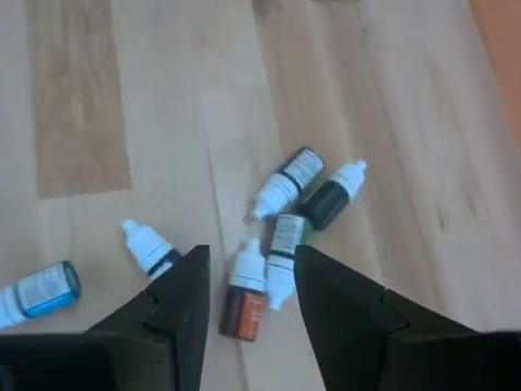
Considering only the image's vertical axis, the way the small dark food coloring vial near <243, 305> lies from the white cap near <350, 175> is down.
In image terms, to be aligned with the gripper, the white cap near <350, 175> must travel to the left.
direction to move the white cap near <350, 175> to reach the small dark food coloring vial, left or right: left
